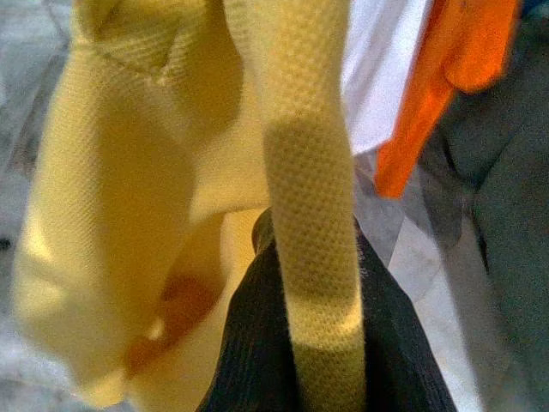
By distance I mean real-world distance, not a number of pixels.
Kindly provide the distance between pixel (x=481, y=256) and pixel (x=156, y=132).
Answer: roughly 108.3 centimeters
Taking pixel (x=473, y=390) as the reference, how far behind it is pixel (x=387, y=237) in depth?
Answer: roughly 18.2 centimeters
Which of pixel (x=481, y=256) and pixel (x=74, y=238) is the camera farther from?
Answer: pixel (x=481, y=256)
